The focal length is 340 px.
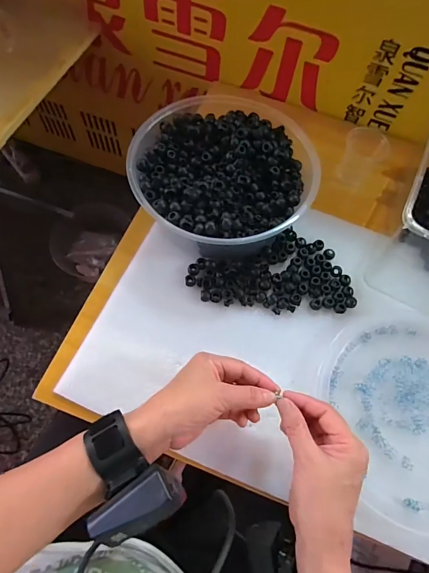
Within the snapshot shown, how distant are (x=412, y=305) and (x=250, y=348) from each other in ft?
0.781

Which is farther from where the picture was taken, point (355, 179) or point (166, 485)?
point (355, 179)

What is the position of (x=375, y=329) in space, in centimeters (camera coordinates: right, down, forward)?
(22.0, 5.8, 46.8)

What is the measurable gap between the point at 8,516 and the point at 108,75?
850 millimetres

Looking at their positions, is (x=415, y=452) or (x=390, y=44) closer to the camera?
(x=415, y=452)

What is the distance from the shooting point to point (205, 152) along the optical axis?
0.502 m

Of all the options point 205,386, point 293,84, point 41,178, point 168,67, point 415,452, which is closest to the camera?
point 205,386

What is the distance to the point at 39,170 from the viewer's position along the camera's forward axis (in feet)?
4.398

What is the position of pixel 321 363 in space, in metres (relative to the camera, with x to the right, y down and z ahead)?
(0.137, 0.098, 0.443)

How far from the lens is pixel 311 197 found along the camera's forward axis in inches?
17.58

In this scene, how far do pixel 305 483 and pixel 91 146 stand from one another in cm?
120.3

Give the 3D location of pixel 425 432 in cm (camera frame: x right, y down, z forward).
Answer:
(25.4, 17.6, 41.4)

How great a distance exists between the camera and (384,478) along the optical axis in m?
0.395

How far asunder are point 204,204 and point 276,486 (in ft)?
1.115

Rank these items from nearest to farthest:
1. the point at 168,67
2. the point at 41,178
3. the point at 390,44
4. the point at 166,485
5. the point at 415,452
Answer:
1. the point at 166,485
2. the point at 415,452
3. the point at 390,44
4. the point at 168,67
5. the point at 41,178

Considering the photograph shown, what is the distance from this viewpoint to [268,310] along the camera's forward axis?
0.472m

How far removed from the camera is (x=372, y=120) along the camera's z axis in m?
0.637

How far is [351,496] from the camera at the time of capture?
299 millimetres

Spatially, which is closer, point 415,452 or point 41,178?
point 415,452

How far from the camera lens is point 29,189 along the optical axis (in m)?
1.339

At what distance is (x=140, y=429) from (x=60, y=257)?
2.938 ft

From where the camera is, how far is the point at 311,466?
0.311m

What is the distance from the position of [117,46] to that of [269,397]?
0.740 meters
